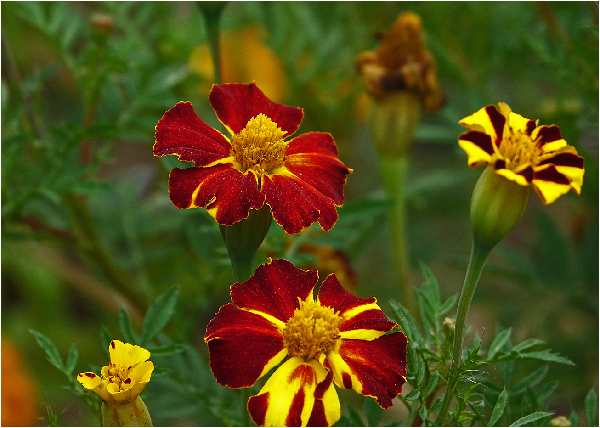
Q1. Could you estimate how far the striped red and yellow petal near (x=217, y=191) is from the camera?
[A] 7 in [B] 10 in
A1. A

Q2. What is the depth value of the green stem near (x=462, y=322)?
[A] 14 in [B] 7 in
A2. B

Q3. What depth does the camera see the spot at pixel (x=384, y=80) at?
[A] 6 in [B] 21 in [C] 3 in [D] 11 in
A3. D

